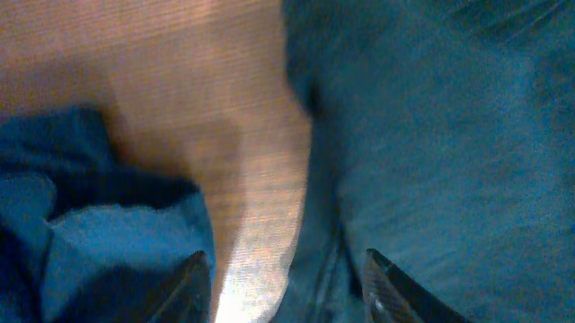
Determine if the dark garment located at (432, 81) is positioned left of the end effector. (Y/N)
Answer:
N
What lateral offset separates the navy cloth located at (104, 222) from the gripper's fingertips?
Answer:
left 0.084 m
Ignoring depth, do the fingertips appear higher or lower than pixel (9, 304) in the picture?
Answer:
higher
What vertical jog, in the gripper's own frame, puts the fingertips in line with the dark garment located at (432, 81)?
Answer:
up 0.048 m
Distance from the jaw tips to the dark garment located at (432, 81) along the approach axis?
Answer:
about 0.062 m
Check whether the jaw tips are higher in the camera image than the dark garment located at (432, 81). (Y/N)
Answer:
N
